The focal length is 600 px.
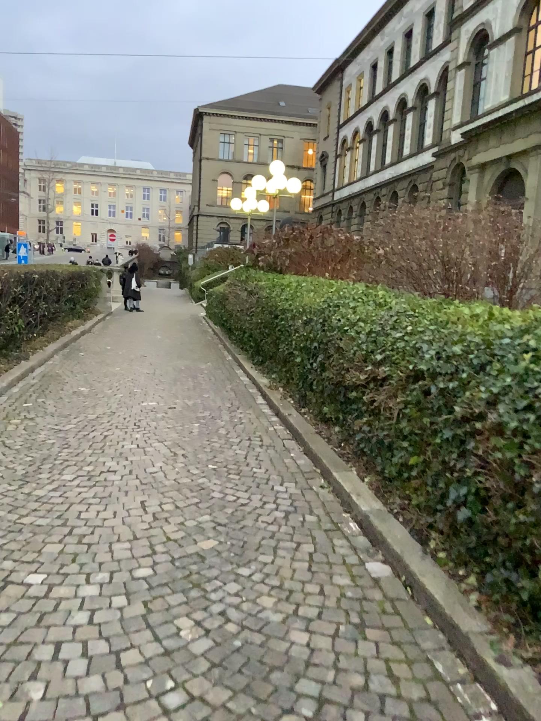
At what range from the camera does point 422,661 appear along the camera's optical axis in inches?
90.2

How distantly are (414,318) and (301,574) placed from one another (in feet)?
7.58

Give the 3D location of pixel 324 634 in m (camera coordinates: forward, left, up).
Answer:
(2.44, -0.22, -1.15)

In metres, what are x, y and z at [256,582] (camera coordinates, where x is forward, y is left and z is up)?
(2.82, 0.06, -1.09)

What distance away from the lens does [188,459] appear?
180 inches

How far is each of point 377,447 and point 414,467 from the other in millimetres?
645

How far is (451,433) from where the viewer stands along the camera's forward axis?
10.7 ft

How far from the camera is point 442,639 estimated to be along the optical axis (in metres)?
2.42

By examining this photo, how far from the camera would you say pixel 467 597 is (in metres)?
2.67

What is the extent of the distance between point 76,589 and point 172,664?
27.9 inches

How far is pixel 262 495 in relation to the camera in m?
3.94

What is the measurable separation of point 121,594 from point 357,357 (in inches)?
114

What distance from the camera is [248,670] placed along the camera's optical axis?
219cm

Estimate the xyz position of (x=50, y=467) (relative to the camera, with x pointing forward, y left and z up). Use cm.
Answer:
(430, 158, -83)

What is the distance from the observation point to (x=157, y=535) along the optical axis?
326 cm

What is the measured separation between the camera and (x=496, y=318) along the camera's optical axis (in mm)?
3775

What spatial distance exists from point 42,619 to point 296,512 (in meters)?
1.66

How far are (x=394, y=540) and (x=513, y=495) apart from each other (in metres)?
0.80
